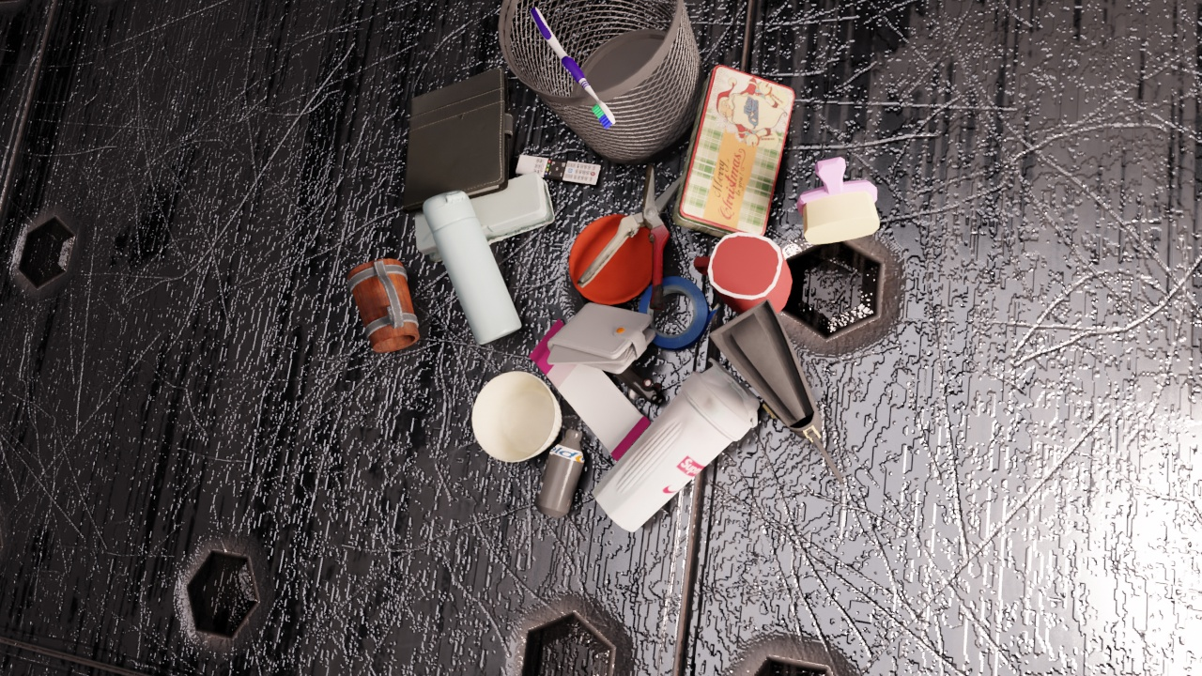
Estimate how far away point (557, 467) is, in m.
1.067
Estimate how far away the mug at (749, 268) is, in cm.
104.2
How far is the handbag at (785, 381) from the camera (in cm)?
95.4
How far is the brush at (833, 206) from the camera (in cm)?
95.6
